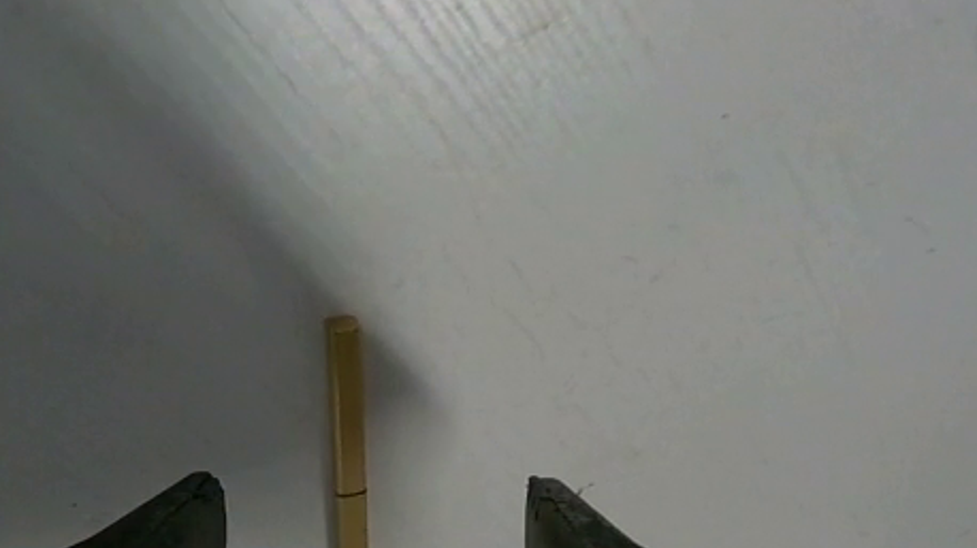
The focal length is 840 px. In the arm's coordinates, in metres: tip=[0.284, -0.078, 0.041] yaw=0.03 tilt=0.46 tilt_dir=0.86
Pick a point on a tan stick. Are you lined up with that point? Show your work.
Tan stick: pixel (344, 333)
Going straight down, the gripper lands at: (332, 411)
Error right in the picture ~ 0.003 m
Error up in the picture ~ 0.018 m
Picture right, in the arm's axes = (cos(yaw), sin(yaw)) = (cos(0.03), sin(0.03)) = (1.000, 0.030)
Picture up, in the arm's axes = (-sin(yaw), cos(yaw)) = (-0.030, 1.000)
Move = error right * picture right + error up * picture up = 0.003 * (1.000, 0.030) + 0.018 * (-0.030, 1.000) = (0.002, 0.018) m
Target = tip + move = (0.284, -0.078) + (0.002, 0.018) = (0.286, -0.060) m
Length of the move = sqrt(0.002**2 + 0.018**2) = 0.018 m
Lined up (within 0.02 m)? 0.018 < 0.02, so yes
